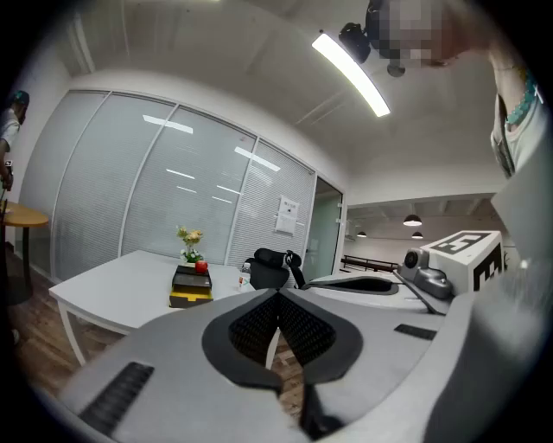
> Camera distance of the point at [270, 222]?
Depth: 1670 millimeters.
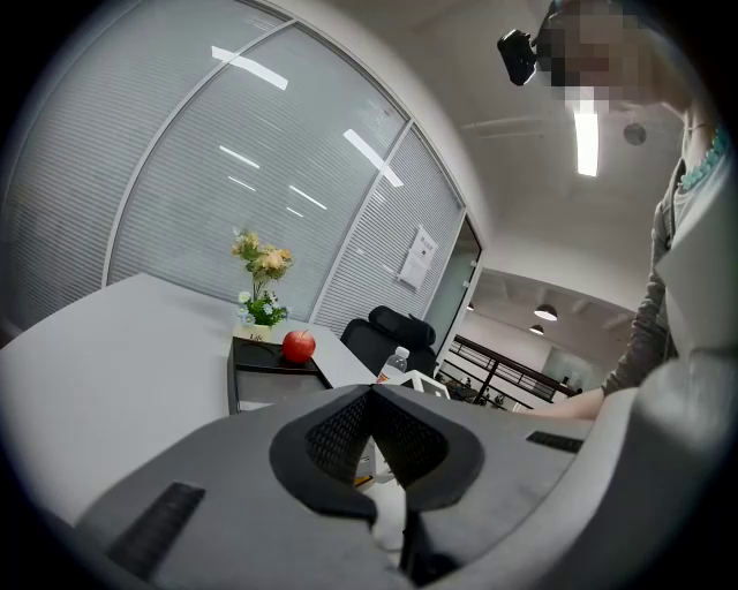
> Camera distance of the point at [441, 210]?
Depth: 1483 millimeters.
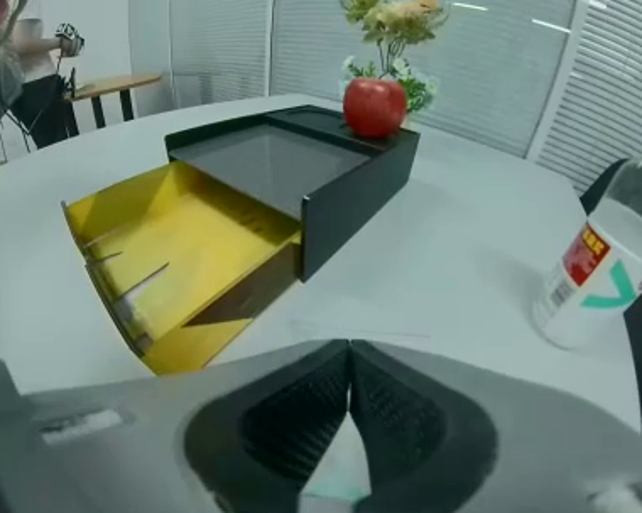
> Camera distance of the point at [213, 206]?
Depth: 271 millimeters.
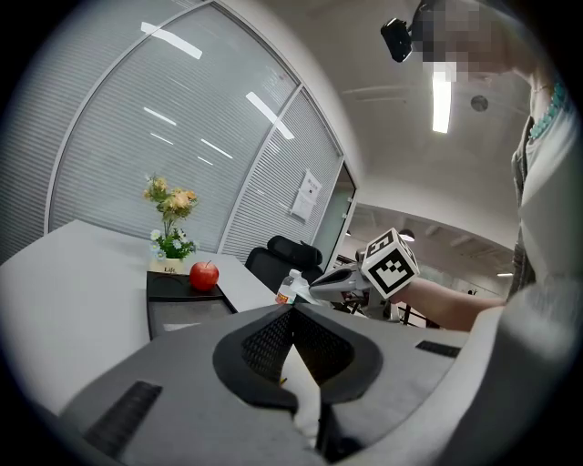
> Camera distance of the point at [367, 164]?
Depth: 2525 millimeters.
